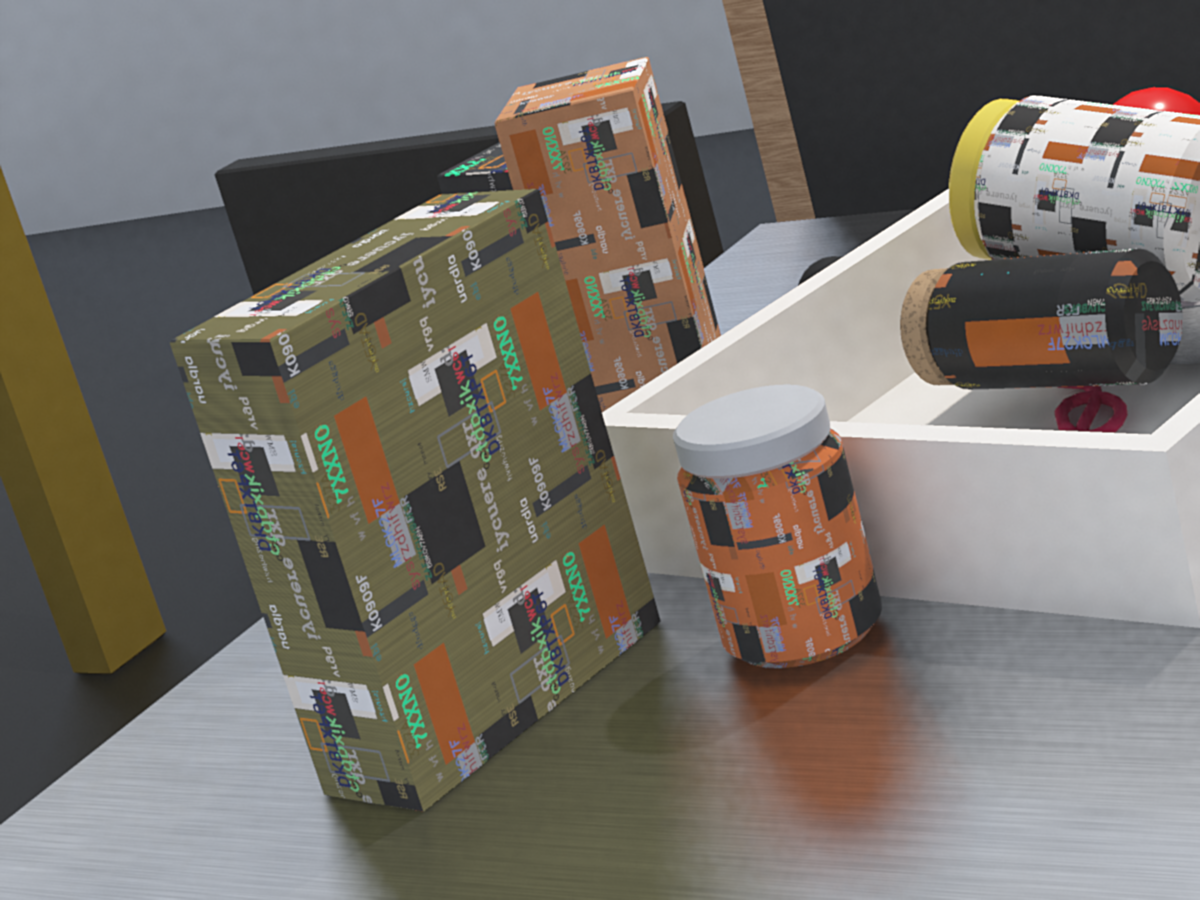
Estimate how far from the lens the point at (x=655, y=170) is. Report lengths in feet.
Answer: 3.9 feet
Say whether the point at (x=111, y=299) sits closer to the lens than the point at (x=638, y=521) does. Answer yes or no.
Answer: no
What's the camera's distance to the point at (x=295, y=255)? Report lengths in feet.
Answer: 11.6 feet
